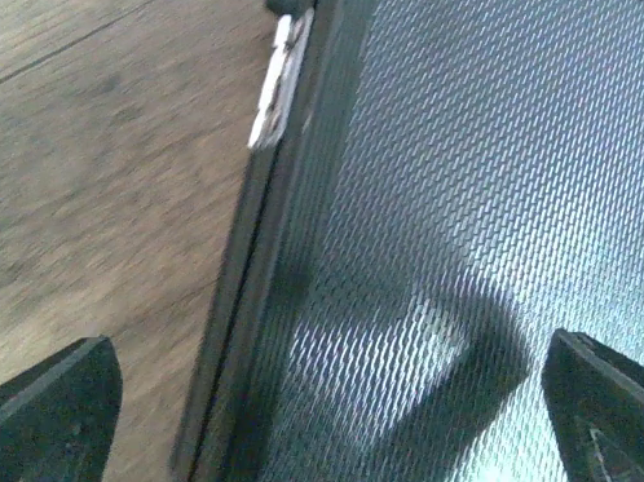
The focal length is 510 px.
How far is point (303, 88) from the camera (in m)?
0.097
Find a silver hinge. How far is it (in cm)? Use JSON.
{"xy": [291, 31], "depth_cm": 11.8}
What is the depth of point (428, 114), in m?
0.096
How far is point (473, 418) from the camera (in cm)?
9.6
